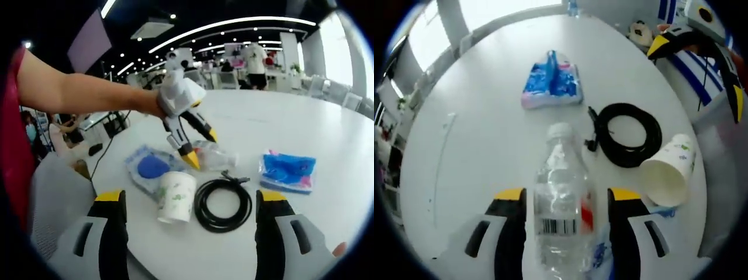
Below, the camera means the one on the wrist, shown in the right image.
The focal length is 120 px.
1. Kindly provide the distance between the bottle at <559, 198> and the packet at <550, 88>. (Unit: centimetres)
Approximately 15.0 centimetres.
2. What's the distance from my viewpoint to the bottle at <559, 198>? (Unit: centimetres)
Approximately 9.0 centimetres.
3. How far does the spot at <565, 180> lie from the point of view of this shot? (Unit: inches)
Approximately 3.9 inches.
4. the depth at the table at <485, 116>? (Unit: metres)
Approximately 0.205 metres.
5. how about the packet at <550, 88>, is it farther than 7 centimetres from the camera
Yes.
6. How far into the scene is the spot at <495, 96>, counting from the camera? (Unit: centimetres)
Approximately 23.0 centimetres.
